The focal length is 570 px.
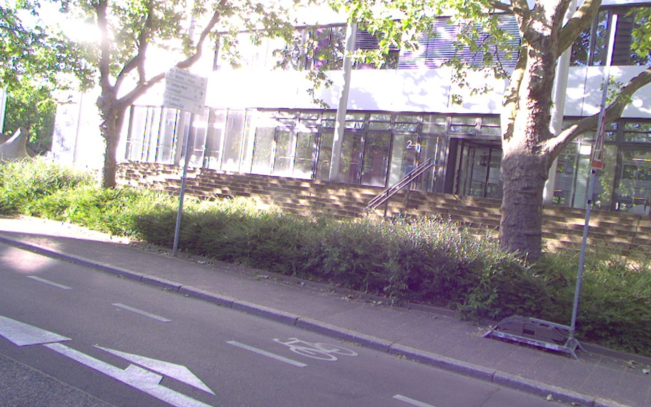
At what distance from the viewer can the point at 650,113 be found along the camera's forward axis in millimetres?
18353

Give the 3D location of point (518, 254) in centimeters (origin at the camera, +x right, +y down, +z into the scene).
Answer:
(287, 73, 840)

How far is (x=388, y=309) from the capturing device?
8573mm

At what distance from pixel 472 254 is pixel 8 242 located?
891cm

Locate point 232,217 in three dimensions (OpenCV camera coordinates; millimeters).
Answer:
(-1999, 285, 12424)

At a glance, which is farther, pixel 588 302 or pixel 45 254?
pixel 45 254

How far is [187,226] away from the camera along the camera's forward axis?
39.6 ft

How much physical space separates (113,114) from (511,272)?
10235 mm

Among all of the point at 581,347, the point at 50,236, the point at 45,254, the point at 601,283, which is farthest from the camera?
the point at 50,236

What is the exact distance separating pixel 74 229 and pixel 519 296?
1029 cm

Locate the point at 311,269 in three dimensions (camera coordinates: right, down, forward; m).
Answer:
(-0.24, 1.11, 9.99)

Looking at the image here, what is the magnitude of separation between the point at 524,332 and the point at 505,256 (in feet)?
4.59

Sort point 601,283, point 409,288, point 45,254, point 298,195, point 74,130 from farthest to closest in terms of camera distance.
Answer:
point 74,130, point 298,195, point 45,254, point 409,288, point 601,283

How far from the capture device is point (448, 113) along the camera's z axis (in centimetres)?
2230

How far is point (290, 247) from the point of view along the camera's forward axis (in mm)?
10490

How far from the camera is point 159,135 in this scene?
105ft

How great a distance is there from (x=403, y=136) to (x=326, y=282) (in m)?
15.5

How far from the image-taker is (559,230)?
48.0 feet

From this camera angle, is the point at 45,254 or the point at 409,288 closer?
the point at 409,288

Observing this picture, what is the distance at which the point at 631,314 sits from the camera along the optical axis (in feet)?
23.8

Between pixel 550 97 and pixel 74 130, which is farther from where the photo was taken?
pixel 74 130

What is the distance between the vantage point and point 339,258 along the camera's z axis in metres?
9.44

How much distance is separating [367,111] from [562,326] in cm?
1803
